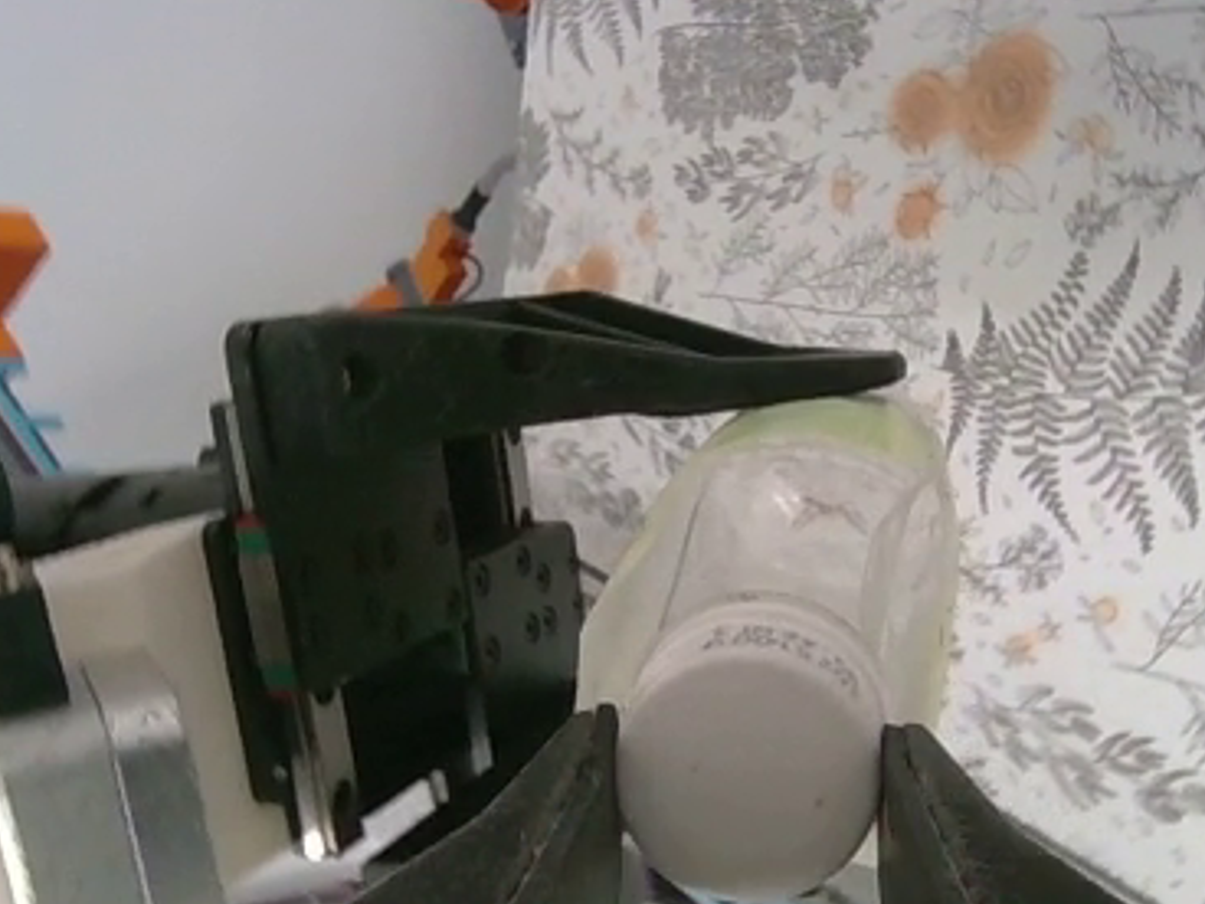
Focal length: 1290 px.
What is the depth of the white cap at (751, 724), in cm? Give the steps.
Physical span: about 3.4 cm
Opposite edges: (751, 597), (751, 895)
Span in pixels = 895 - 597 = 298 px
Distance from the camera = focal length * physical span / span in pixels = 1290 * 3.4 / 298 = 14.7 cm
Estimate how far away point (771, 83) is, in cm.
56.4
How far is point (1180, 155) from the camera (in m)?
0.411
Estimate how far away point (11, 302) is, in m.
0.663
